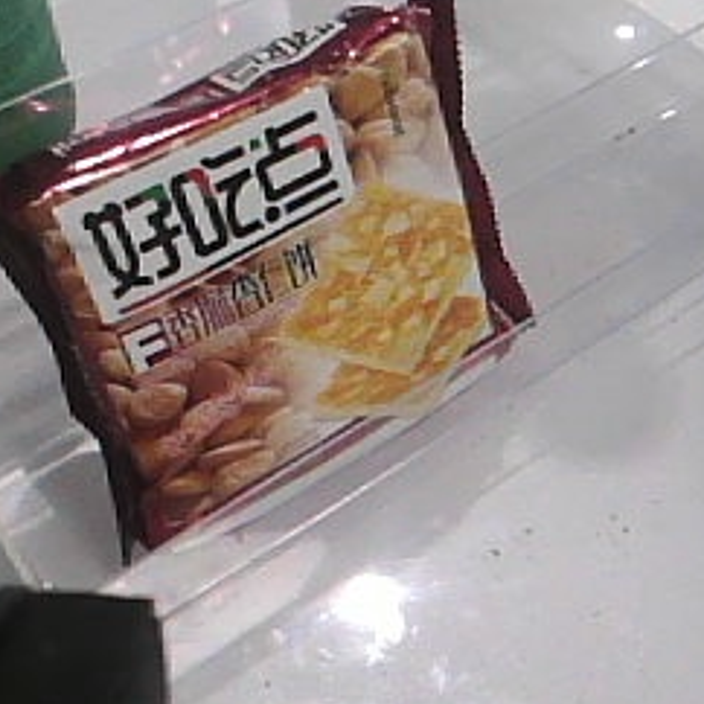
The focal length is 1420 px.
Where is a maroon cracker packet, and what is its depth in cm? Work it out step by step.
Position in the image: (260, 266)
Edge pixels: (60, 368), (478, 170)
Size in pixels = sqrt((478 - 60)**2 + (368 - 170)**2) = 463 px
Physical size ~ 13.5 cm
Depth = focal length * physical size / size in pixels = 1420 * 13.5 / 463 = 41.4 cm
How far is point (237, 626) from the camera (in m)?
0.411
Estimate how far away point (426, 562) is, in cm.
42.6
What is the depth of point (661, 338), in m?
0.487
